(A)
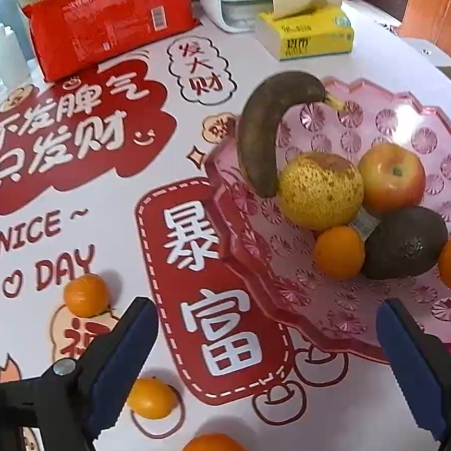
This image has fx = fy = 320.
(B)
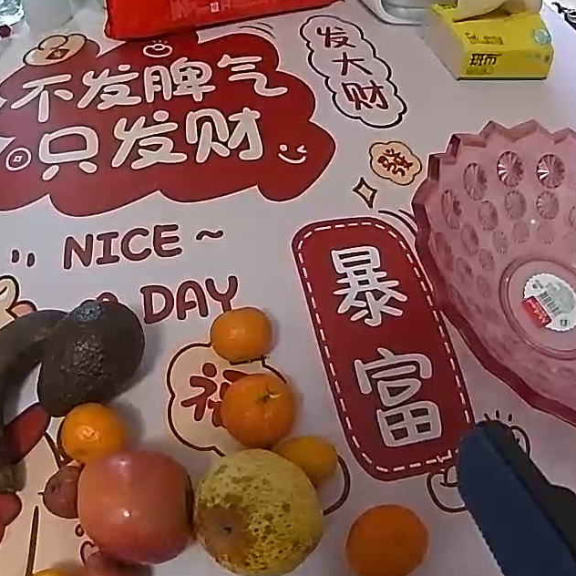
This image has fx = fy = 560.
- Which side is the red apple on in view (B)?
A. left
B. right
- A
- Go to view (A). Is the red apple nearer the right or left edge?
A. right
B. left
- A
